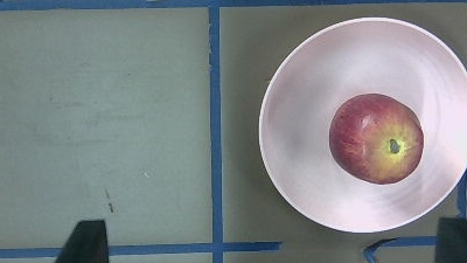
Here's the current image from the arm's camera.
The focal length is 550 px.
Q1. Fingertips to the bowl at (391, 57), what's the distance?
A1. About 367 millimetres

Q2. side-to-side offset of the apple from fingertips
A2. Right 98 millimetres

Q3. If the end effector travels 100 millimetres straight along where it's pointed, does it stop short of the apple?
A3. Yes

